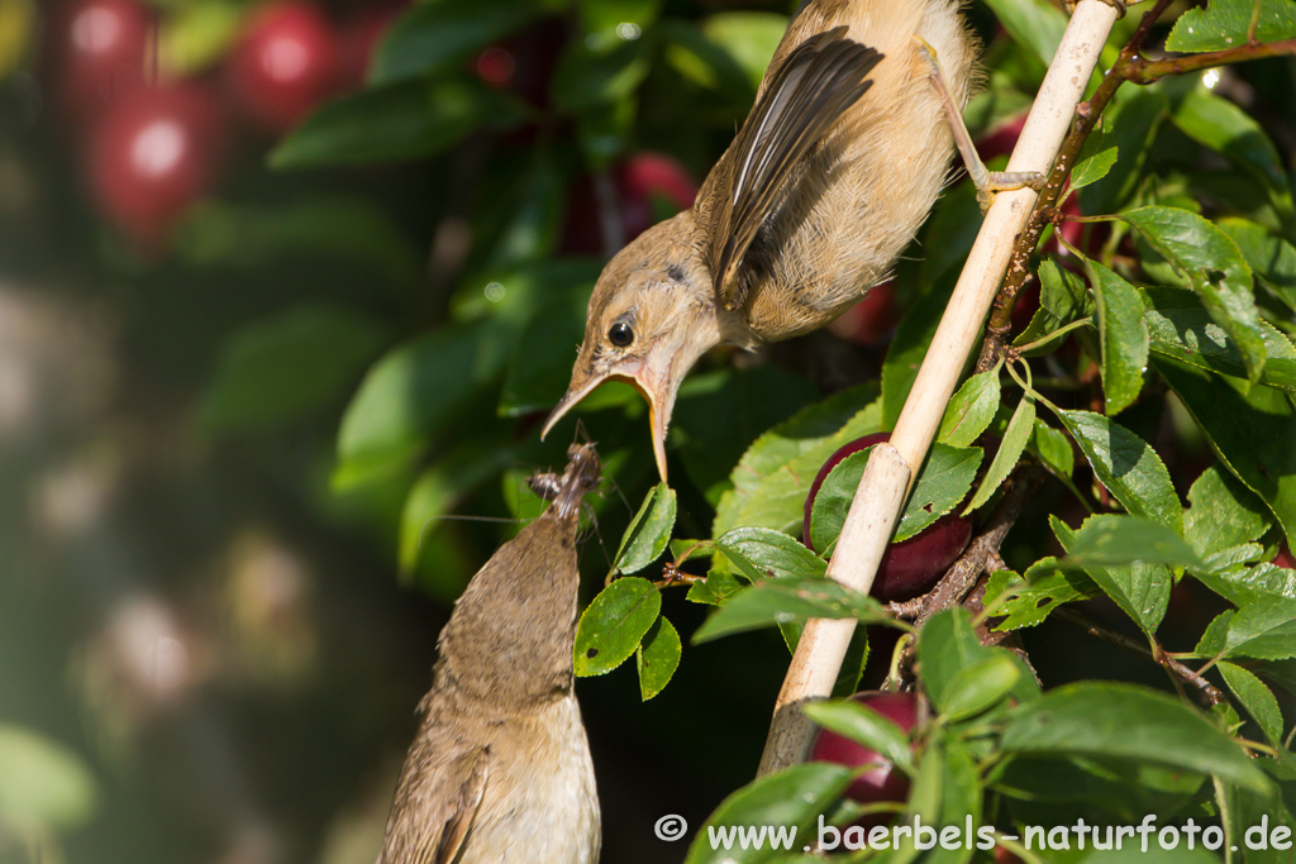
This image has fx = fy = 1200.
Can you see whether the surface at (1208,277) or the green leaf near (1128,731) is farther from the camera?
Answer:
surface at (1208,277)
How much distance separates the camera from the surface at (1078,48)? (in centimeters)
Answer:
20.9
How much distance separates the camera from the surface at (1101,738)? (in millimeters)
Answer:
159
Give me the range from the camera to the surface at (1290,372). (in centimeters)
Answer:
20.2
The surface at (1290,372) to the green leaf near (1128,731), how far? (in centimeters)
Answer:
8.0
